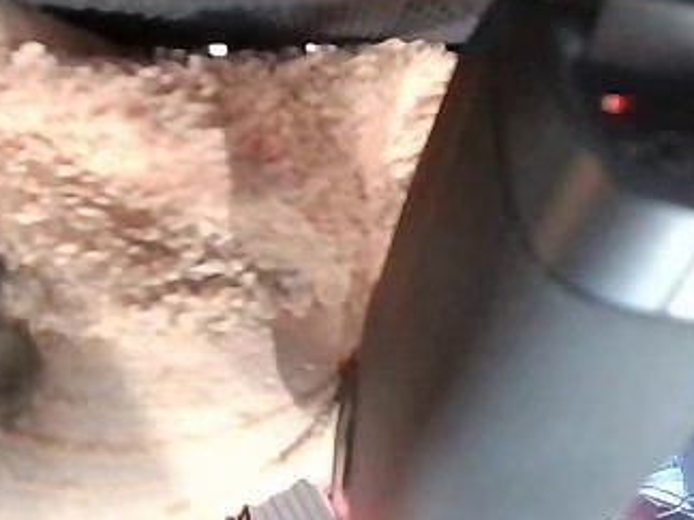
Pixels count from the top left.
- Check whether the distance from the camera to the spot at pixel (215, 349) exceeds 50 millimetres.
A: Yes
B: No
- A
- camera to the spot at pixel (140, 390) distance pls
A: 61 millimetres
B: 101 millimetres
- B
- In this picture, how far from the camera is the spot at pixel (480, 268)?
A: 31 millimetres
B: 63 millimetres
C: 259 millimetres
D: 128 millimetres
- B
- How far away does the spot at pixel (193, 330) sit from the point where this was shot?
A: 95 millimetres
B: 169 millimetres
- A
